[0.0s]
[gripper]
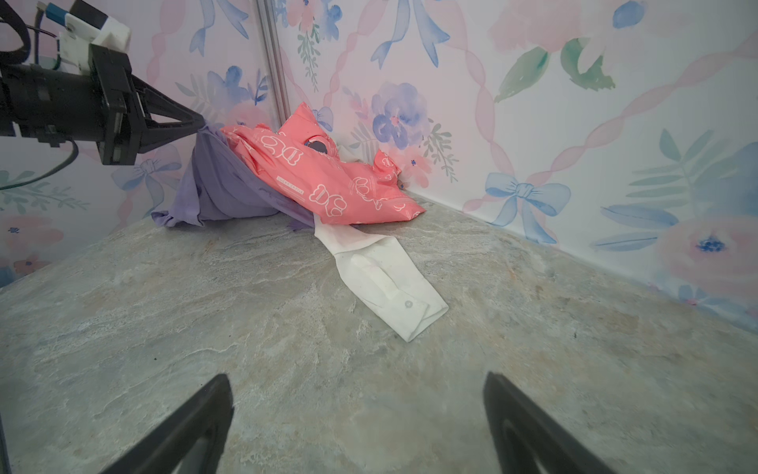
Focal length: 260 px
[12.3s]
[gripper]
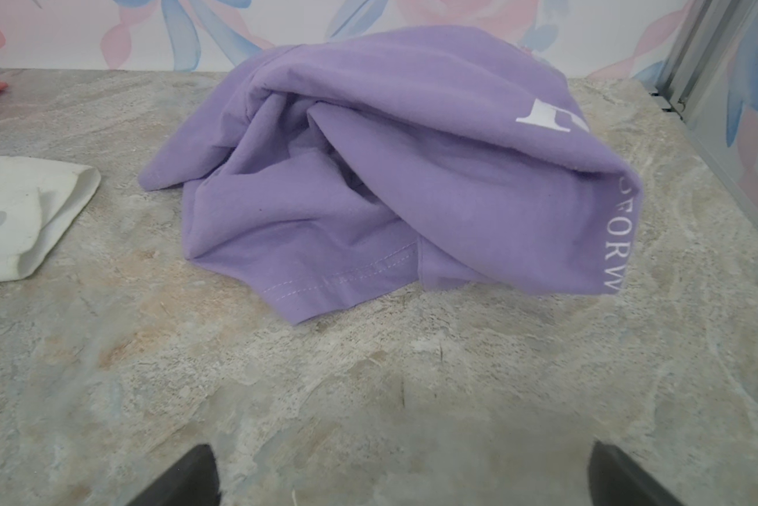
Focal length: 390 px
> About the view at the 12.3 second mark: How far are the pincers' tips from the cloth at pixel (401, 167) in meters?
0.137
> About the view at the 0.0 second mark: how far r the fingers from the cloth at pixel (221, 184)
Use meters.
0.438
